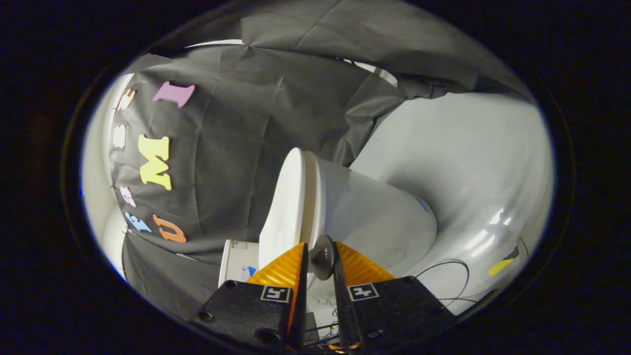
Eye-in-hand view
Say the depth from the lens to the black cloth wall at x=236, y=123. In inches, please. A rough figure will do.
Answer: 28 in
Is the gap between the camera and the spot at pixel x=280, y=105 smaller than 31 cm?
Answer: no
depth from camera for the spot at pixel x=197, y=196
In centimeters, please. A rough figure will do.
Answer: 81 cm
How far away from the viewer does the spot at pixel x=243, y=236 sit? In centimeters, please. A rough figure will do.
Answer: 108 cm
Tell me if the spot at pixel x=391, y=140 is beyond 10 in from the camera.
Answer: yes
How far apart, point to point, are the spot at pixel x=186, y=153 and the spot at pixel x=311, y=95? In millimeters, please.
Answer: 803 mm
